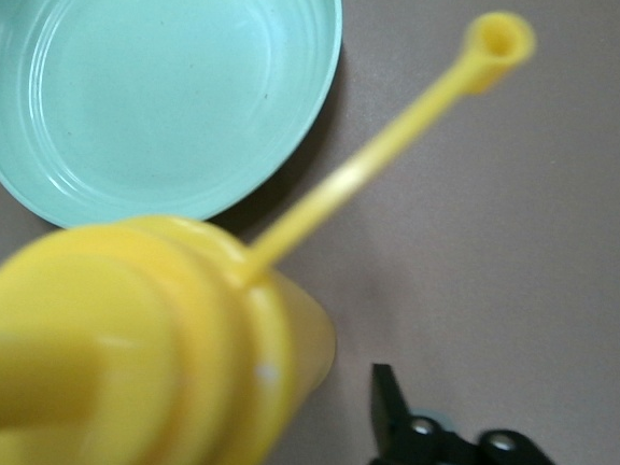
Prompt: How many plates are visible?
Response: One plate.

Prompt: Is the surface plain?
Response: Yes, it's plain.

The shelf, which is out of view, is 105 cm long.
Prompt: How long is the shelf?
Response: The shelf is 105 cm long.

Prompt: what depth is the point at (x=273, y=356) at
Response: 3 inches.

Prompt: i need the depth for the point at (x=568, y=262)
Response: 7 inches.

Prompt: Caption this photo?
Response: A yellow squeeze bottle with its cap hanging out on a strap sits near a turquoise plate on a grey surface.

Prompt: how far away is the bottle at (x=126, y=347) from the camera in this shot
Response: 2 inches.

Prompt: Tell me the distance from the viewpoint to the point at (x=280, y=79).
Response: 8 inches.

